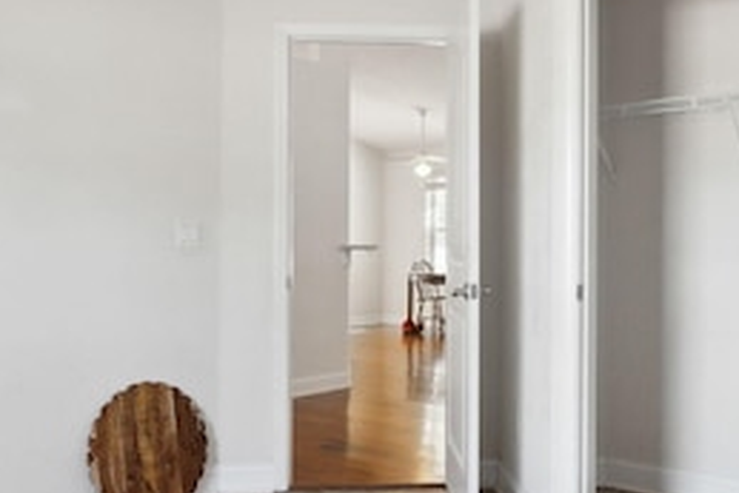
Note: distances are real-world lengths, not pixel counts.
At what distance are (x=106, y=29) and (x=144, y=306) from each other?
1.18 metres

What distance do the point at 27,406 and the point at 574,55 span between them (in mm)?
2473

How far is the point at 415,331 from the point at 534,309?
267 inches

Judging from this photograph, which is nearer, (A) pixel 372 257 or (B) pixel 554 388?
(B) pixel 554 388

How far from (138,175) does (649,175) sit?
7.63ft

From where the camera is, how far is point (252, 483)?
12.4 ft

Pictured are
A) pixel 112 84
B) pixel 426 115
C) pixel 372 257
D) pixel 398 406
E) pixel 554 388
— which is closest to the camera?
pixel 554 388

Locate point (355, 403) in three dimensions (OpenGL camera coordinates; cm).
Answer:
(-9, -112, -576)

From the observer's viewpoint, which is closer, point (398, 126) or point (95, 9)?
point (95, 9)

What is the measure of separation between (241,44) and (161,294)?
1.22m

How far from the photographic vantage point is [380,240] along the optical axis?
1176 cm

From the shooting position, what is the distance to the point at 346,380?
6390 millimetres

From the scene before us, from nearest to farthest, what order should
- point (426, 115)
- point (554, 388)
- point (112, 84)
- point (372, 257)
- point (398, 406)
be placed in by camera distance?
1. point (554, 388)
2. point (112, 84)
3. point (398, 406)
4. point (426, 115)
5. point (372, 257)

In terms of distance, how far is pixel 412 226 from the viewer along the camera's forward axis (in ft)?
38.9

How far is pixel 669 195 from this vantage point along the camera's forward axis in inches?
145

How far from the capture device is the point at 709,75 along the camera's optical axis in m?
3.55

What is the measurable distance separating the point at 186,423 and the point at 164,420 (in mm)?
106

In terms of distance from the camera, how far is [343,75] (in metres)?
6.28

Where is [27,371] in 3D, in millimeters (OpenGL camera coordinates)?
(-1329, -491, -3217)

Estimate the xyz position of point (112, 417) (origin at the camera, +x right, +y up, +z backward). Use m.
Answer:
(-1.06, -0.71, -3.42)

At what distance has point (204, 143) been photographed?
12.3 ft

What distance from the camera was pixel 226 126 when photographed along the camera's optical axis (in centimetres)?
382

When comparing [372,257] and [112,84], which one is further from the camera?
[372,257]
